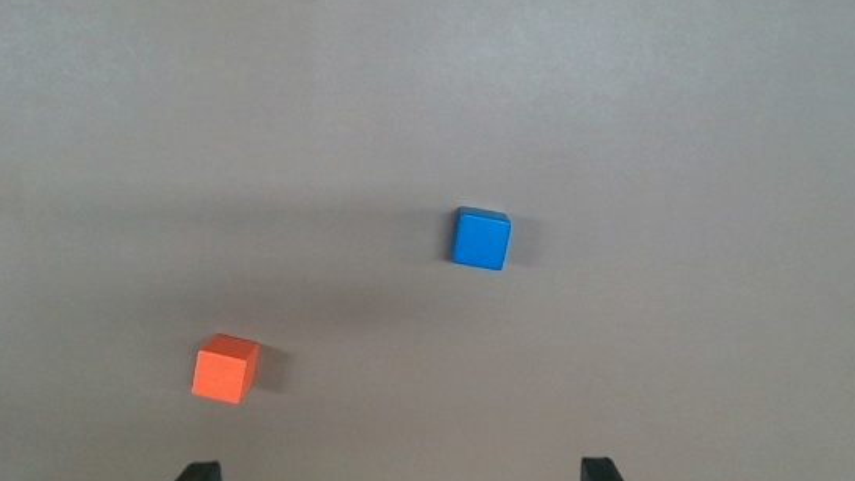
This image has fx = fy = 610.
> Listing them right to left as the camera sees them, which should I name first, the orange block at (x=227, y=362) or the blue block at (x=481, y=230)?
the blue block
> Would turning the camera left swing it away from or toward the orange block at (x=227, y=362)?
toward
